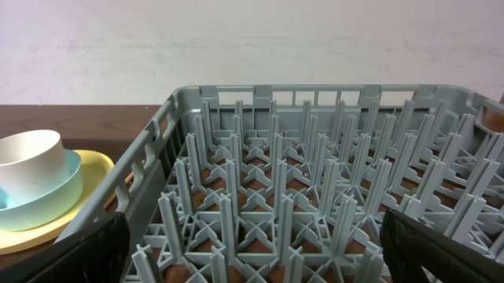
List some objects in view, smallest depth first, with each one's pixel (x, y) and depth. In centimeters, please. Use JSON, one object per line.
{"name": "gray plastic dish rack", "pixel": [284, 183], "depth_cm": 27.4}
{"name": "white cup", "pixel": [33, 163], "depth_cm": 27.6}
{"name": "light blue bowl", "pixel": [53, 204], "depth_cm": 29.4}
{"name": "yellow plate", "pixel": [96, 165], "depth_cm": 39.7}

